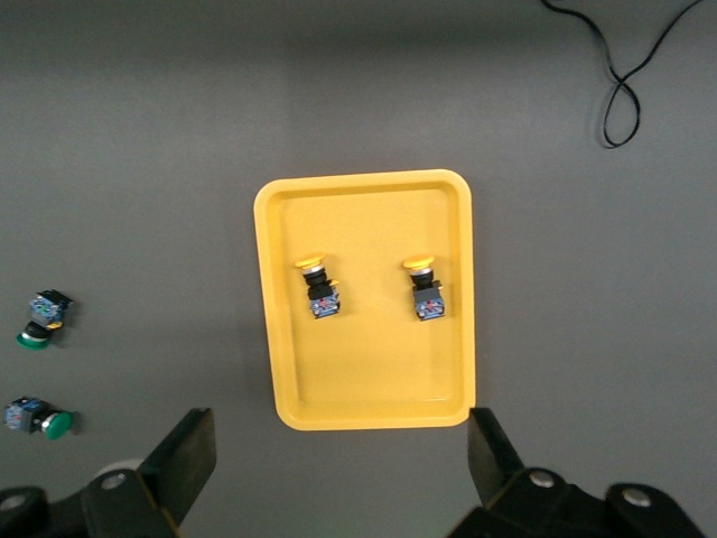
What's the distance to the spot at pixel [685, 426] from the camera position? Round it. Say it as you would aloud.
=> fifty-eight centimetres
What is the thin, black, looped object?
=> A cable
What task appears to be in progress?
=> The robot appears to be sorting small components by colour, using a container.
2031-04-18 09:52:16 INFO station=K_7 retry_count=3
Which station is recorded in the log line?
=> K_7
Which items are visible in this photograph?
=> Tray, four push-button switches, black cable, gripper fingers
